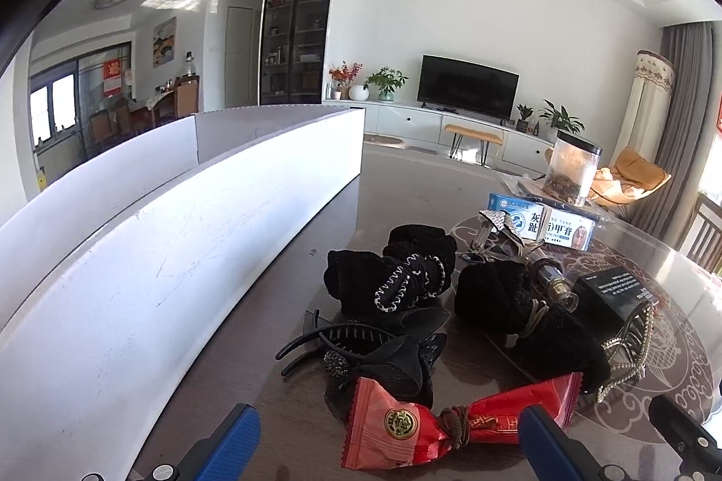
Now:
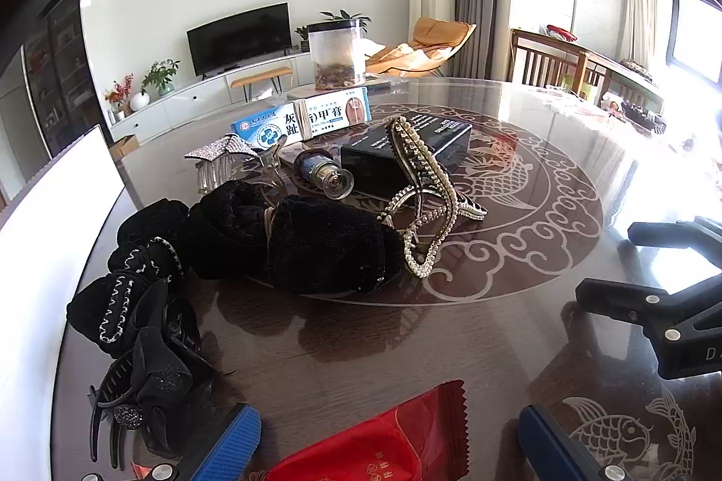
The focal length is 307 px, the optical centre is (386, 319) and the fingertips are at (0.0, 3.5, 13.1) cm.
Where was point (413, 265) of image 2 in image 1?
[599, 392]
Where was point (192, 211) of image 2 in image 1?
[490, 266]
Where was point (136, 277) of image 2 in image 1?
[411, 276]
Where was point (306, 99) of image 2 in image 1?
[552, 209]
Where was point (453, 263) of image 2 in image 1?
[614, 402]
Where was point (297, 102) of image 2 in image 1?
[546, 207]
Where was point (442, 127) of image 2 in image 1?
[641, 294]
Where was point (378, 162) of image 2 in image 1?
[598, 302]
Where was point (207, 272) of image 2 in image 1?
[467, 312]
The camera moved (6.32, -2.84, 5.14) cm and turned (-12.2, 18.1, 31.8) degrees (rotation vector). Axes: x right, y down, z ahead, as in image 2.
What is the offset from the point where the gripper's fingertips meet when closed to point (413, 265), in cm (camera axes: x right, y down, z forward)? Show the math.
In image 1: (599, 392)
Lens distortion: too large to triangulate
Depth ~ 13.8 cm
Right of the camera = (x - centre x) * depth / focal length = (413 - 386) * 13.8 / 307 = 1.2 cm
Down from the camera = (y - centre y) * depth / focal length = (265 - 319) * 13.8 / 307 = -2.4 cm
Offset = (right, down, depth) - fingertips = (1.2, -2.4, 13.8) - (0.0, 3.5, 13.1) = (1.2, -5.9, 0.7) cm
Between the fingers? no
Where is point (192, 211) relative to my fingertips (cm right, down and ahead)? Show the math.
In image 1: (490, 266)
Lens distortion: too large to triangulate
Depth ~ 11.7 cm
Right of the camera ~ -9.1 cm
Down from the camera ~ -5.1 cm
Offset = (right, down, depth) - fingertips = (-9.1, -5.1, 11.7) - (0.0, 3.5, 13.1) = (-9.1, -8.6, -1.4) cm
Between the fingers? no
